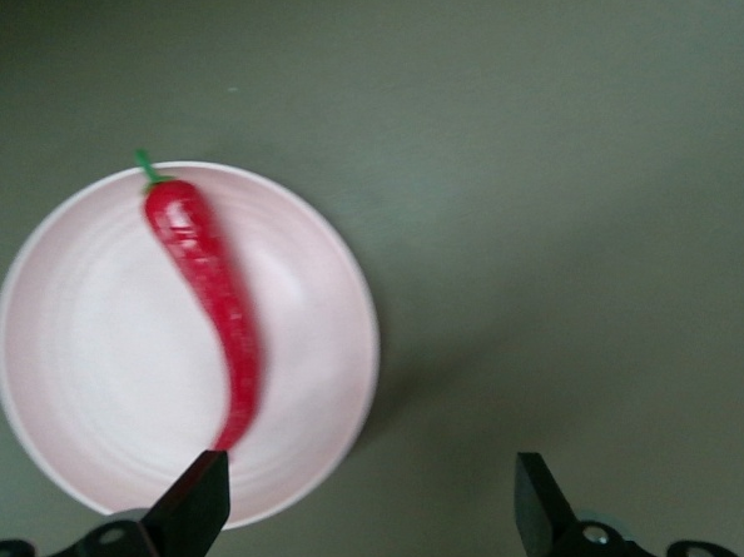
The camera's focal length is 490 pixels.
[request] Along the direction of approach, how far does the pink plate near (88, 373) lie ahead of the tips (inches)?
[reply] 4.1
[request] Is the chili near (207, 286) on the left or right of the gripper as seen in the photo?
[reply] left
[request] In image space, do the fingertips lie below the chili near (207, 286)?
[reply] yes
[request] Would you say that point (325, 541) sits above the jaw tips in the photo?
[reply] no
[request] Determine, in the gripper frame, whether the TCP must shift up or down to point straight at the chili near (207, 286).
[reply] up
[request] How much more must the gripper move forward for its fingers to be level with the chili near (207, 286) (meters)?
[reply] 0.087
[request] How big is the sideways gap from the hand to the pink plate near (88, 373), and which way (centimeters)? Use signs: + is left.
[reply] 16.6
